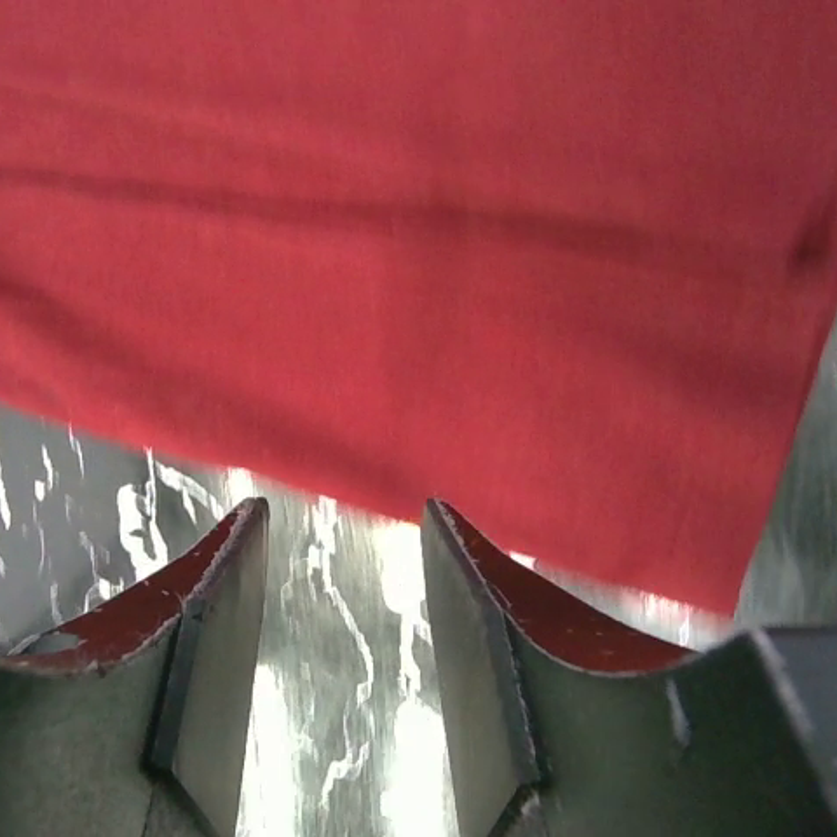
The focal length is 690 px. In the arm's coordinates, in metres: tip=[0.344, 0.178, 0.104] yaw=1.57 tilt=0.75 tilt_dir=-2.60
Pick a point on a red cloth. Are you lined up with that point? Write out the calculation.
Red cloth: pixel (504, 257)
Going straight down, the gripper lands at: (464, 421)
Error right in the picture ~ 0.011 m
Error up in the picture ~ 0.054 m
Picture right, in the arm's axes = (cos(yaw), sin(yaw)) = (cos(1.57), sin(1.57)) = (0.001, 1.000)
Picture up, in the arm's axes = (-sin(yaw), cos(yaw)) = (-1.000, 0.001)
Move = error right * picture right + error up * picture up = 0.011 * (0.001, 1.000) + 0.054 * (-1.000, 0.001) = (-0.054, 0.011) m
Goal = tip + move = (0.344, 0.178) + (-0.054, 0.011) = (0.290, 0.189) m
Length of the move = sqrt((-0.054)**2 + 0.011**2) = 0.055 m
Lined up (within 0.02 m)? 0.055 >= 0.02, so no
